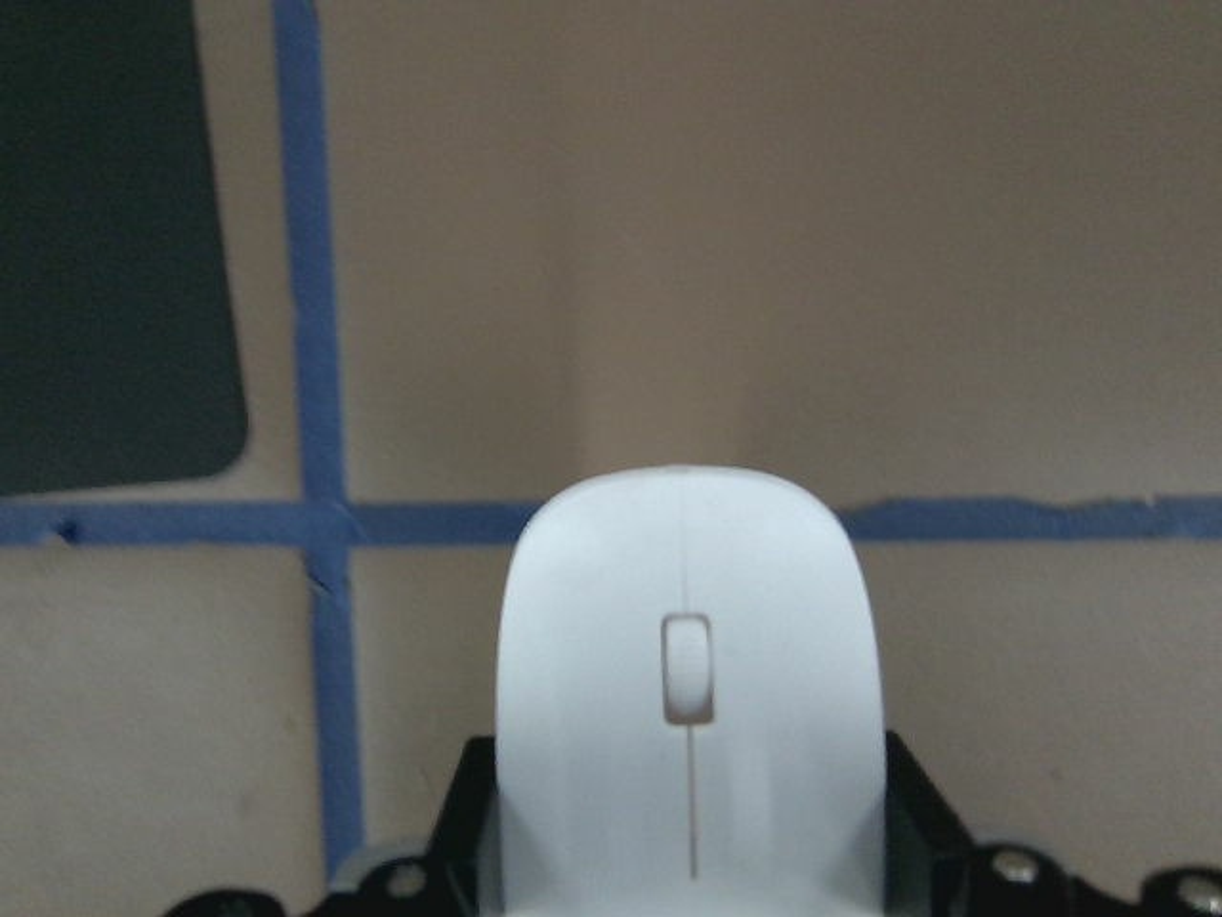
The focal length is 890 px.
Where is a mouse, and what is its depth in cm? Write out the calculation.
Pixel: (694, 759)
Endpoints: (497, 691), (881, 691)
Apparent span = 881 − 497 = 384 px
True span ≈ 5.6 cm
Distance from the camera = focal length × true span / apparent span = 890 × 5.6 / 384 = 13.0 cm
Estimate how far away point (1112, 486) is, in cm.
20.3
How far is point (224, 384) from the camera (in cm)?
19.6
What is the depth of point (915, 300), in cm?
19.8
